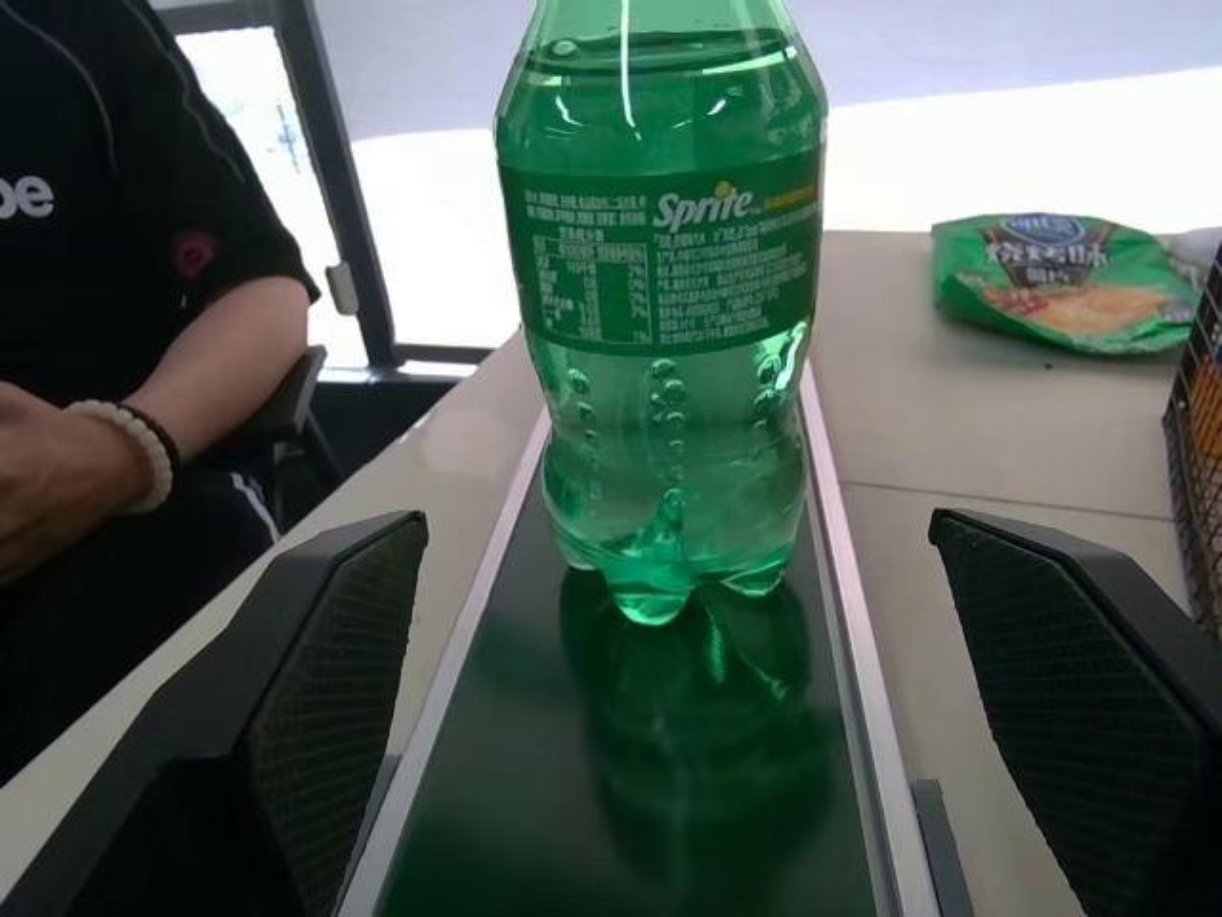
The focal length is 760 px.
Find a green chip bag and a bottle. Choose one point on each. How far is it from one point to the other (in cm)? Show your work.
Green chip bag: pixel (1083, 285), depth ≈ 44.3 cm
Bottle: pixel (669, 220), depth ≈ 13.1 cm
Offset across the image ≈ 27.8 cm
Depth offset = 44.3 − 13.1 = 31.2 cm
Straight-line distance = √(offset across the image² + depth offset²) = √(27.8² + 31.2²) = 41.8 cm
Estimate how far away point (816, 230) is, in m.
0.147
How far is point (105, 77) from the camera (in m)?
0.529
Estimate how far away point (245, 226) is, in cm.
61.1
